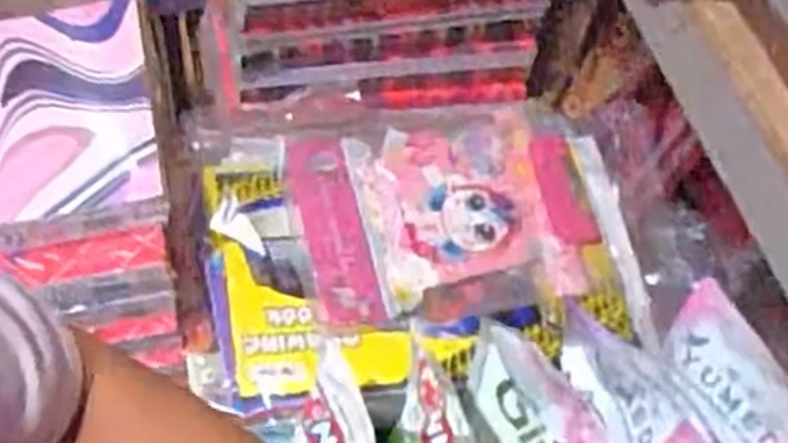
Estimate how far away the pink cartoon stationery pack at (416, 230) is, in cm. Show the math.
Opposite edges: (197, 155), (596, 144)
Actual span ≈ 30.6 cm
Span in the image = √((596 − 197)² + (155 − 144)²) = 399 px
Focal length ≈ 990 px
Distance = focal length × actual span ÷ span in the image = 990 × 30.6 ÷ 399 = 75.9 cm
